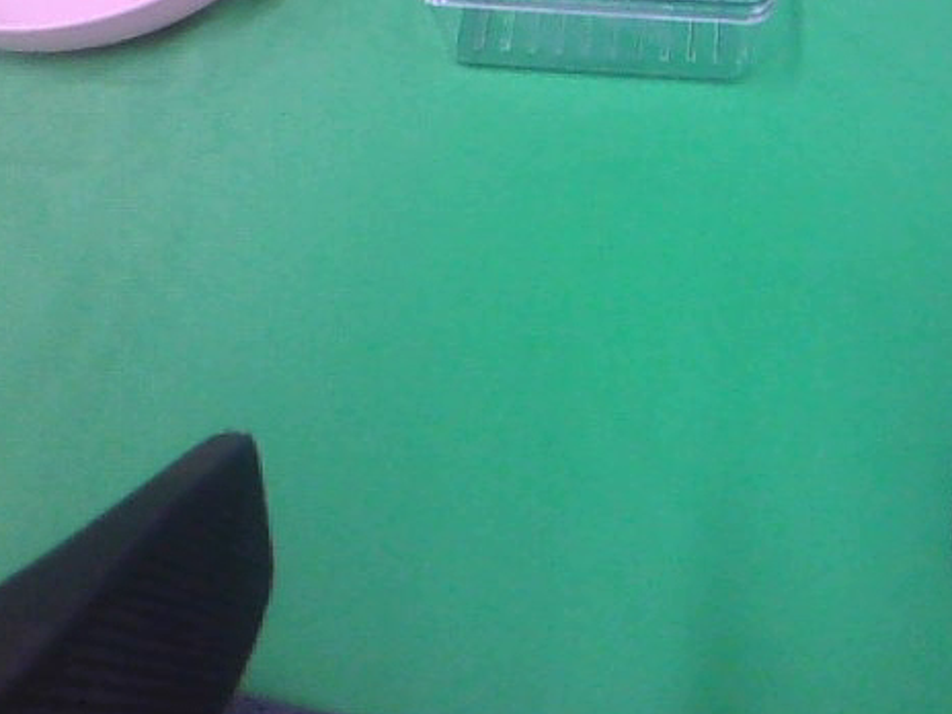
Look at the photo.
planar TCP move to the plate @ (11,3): Left by 23.8 centimeters / up by 0.4 centimeters
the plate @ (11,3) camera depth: 43.4 centimeters
